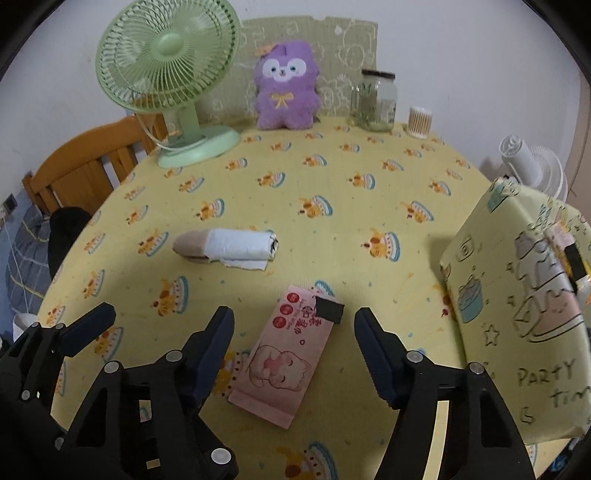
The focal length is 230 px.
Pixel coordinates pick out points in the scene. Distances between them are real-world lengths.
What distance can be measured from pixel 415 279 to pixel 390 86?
0.41m

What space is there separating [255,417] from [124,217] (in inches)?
11.68

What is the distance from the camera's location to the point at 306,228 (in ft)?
0.70

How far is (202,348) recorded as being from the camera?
8.1cm

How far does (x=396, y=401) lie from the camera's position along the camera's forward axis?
0.199 ft

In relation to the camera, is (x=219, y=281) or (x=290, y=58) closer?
(x=219, y=281)

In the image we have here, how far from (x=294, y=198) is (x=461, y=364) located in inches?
8.96

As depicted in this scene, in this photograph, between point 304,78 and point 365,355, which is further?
point 304,78

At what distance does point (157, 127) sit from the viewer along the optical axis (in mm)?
456

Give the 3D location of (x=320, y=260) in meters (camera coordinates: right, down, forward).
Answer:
(0.021, 0.006, 0.187)

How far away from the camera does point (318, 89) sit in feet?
1.46

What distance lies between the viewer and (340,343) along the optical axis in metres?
0.14

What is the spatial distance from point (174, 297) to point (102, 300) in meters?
0.09

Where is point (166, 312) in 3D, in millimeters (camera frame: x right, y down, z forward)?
(-101, 47, 157)

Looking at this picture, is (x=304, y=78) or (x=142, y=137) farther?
(x=142, y=137)

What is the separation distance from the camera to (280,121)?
16.06 inches

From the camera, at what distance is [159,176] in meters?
0.32
